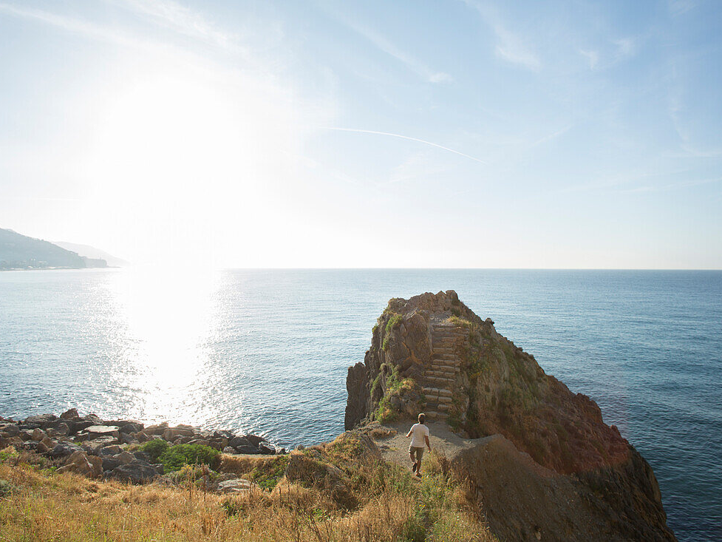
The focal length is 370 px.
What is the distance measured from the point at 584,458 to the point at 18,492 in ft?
79.9

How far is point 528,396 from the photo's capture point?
72.8 ft

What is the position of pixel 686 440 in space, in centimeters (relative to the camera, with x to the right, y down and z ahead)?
(2697, 1413, 3088)

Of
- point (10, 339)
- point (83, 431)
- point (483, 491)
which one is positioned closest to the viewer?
point (483, 491)

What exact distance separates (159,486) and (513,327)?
70.1 meters

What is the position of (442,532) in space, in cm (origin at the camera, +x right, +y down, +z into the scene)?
(188, 607, 854)

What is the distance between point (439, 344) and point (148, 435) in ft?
76.3

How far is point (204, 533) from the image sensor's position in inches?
306

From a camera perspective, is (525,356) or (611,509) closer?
(611,509)

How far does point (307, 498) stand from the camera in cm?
1005

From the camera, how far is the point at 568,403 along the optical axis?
24.4 m

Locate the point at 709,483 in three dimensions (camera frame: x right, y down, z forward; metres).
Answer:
(23.93, 14.70, 25.61)

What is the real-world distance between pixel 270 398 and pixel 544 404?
28.9 m

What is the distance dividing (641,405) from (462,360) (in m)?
28.5

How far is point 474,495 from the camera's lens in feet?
37.1

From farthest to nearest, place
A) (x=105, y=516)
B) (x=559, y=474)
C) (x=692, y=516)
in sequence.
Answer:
(x=692, y=516)
(x=559, y=474)
(x=105, y=516)

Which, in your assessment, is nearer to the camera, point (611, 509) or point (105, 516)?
point (105, 516)

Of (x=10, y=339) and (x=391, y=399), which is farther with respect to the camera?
(x=10, y=339)

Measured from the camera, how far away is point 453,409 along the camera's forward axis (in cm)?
1789

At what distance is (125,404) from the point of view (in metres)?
39.7

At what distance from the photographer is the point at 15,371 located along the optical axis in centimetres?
4696

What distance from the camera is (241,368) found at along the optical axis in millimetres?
51571

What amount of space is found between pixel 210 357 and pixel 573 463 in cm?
5220
